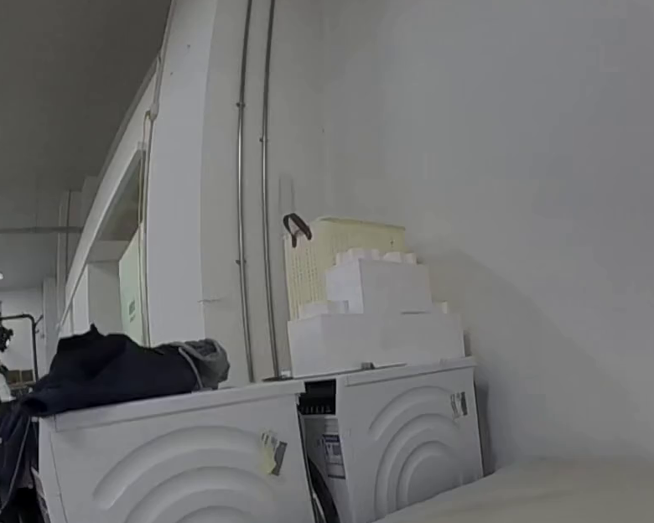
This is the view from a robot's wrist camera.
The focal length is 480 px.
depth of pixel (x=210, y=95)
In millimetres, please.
approx. 2179 millimetres
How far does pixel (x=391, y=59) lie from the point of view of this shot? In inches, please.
approx. 83.2 inches
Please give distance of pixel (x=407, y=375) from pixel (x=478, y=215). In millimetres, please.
approx. 688 millimetres
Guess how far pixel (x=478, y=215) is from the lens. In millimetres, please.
approx. 1640 millimetres
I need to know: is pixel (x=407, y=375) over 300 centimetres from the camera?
no
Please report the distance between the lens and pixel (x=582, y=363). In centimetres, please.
approx. 125.1 centimetres
